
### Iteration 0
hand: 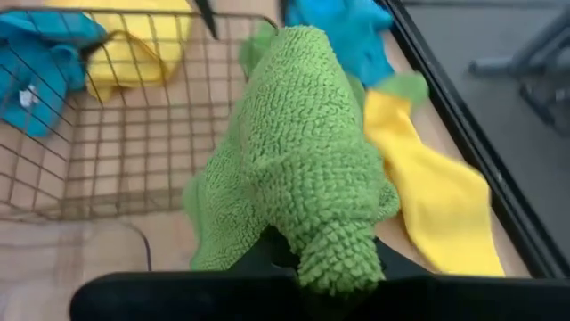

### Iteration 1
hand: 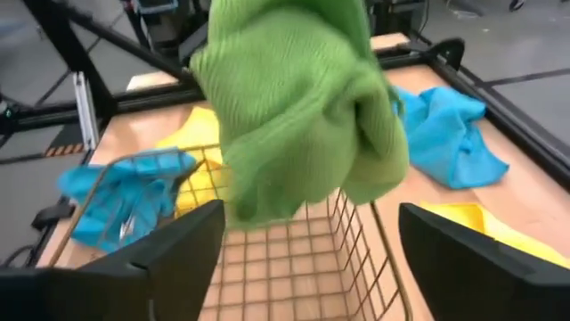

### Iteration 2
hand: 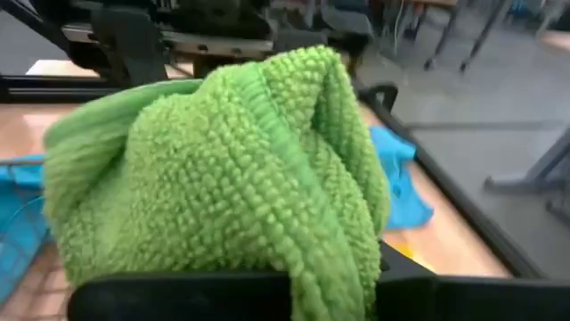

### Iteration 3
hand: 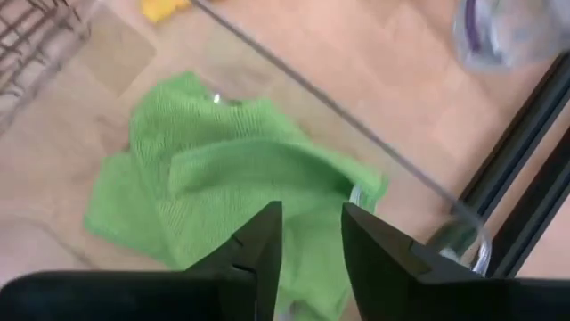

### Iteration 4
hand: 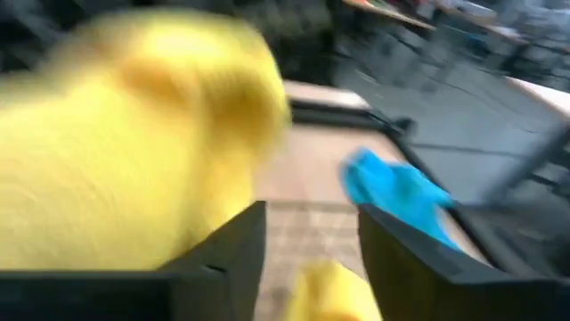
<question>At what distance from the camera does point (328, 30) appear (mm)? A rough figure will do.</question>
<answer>Approx. 174 mm.</answer>
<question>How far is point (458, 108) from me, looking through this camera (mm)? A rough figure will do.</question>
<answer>Approx. 3594 mm.</answer>
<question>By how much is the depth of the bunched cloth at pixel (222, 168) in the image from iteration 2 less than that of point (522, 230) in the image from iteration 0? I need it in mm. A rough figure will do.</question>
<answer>334 mm.</answer>
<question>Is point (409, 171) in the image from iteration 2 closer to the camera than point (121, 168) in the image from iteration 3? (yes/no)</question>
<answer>No.</answer>
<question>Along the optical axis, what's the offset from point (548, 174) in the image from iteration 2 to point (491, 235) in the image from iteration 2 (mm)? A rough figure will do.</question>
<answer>Approx. -1494 mm.</answer>
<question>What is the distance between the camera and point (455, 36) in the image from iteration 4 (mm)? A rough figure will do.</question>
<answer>Approx. 3552 mm.</answer>
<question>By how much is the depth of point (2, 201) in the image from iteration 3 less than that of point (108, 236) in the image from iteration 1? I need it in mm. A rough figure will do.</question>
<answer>174 mm.</answer>
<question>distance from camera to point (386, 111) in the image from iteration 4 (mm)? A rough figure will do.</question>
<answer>Approx. 2917 mm.</answer>
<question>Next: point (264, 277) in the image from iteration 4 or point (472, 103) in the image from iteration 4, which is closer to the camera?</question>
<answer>Point (264, 277) in the image from iteration 4.</answer>
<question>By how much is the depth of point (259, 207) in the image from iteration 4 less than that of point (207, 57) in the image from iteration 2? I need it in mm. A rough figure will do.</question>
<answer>98 mm.</answer>
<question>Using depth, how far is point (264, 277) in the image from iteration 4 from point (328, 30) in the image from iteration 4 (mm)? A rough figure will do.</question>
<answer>Approx. 285 mm.</answer>
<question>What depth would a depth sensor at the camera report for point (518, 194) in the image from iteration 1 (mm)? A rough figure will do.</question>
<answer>Approx. 384 mm.</answer>
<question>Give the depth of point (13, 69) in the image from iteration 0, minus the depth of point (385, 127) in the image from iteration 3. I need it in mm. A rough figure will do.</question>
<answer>87 mm.</answer>
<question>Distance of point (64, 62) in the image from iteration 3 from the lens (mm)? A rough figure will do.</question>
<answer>Approx. 213 mm.</answer>
